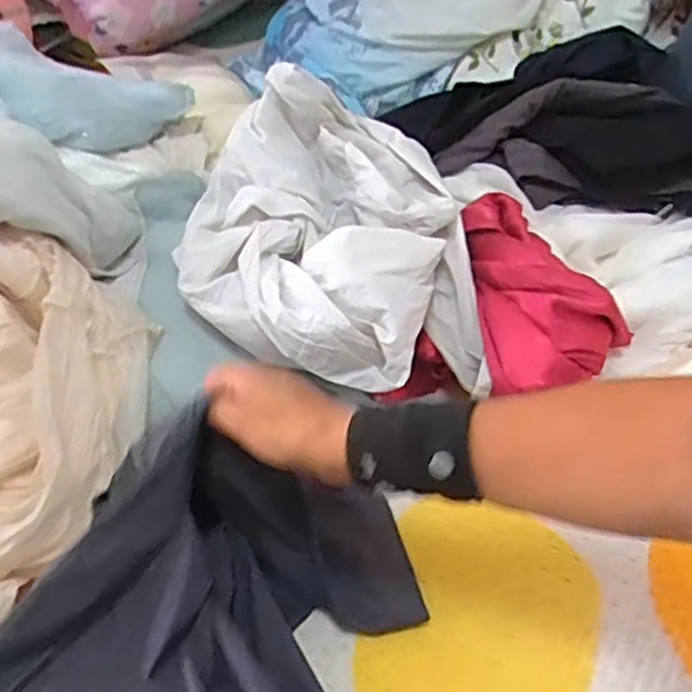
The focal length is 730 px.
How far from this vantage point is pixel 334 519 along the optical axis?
51.6cm

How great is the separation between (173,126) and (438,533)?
0.576 metres

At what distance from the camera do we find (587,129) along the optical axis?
70.9cm

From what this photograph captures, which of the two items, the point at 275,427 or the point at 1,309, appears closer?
the point at 275,427

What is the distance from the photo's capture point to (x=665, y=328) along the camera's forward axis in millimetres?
626

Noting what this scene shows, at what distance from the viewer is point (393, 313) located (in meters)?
0.538

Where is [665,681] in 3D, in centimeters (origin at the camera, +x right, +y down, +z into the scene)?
(19.3, 20.3, 44.4)

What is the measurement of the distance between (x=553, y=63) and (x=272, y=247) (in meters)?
0.521

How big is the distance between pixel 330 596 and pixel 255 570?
0.053 m

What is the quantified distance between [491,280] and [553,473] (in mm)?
273

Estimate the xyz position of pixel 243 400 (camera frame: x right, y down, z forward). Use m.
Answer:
(-0.058, 0.031, 0.412)

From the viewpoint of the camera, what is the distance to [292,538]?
477 mm

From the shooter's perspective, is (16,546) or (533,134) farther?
(533,134)

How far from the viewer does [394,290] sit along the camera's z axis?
0.544 m

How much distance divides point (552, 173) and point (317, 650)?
1.547ft

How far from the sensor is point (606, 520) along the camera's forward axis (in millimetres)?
347

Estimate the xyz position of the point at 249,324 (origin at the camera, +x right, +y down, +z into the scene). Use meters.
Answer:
(-0.074, -0.017, 0.560)

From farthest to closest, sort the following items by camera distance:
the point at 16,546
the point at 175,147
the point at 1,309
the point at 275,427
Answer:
the point at 175,147 → the point at 1,309 → the point at 16,546 → the point at 275,427

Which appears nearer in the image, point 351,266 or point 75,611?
point 75,611

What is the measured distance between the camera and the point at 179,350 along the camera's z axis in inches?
23.93

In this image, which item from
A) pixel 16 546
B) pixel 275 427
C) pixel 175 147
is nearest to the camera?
pixel 275 427

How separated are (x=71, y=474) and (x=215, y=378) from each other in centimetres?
16.1

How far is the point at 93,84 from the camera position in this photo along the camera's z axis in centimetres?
74.3
